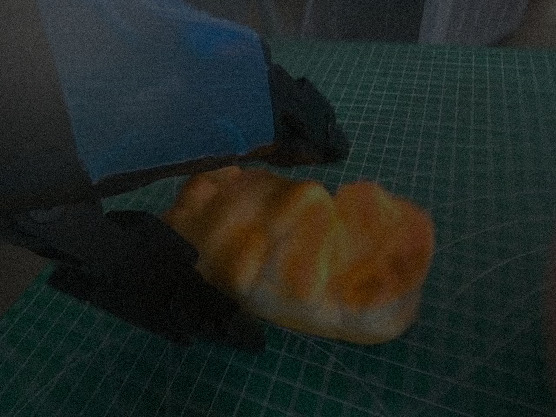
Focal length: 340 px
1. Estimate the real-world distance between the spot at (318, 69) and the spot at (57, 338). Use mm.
about 251 mm
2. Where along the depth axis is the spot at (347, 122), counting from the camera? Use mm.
about 224 mm
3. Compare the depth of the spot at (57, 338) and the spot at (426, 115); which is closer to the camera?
the spot at (57, 338)
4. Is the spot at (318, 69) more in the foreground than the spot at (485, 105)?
no
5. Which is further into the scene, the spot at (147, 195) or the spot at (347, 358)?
the spot at (147, 195)
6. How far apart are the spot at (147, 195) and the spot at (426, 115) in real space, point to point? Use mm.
about 182 mm
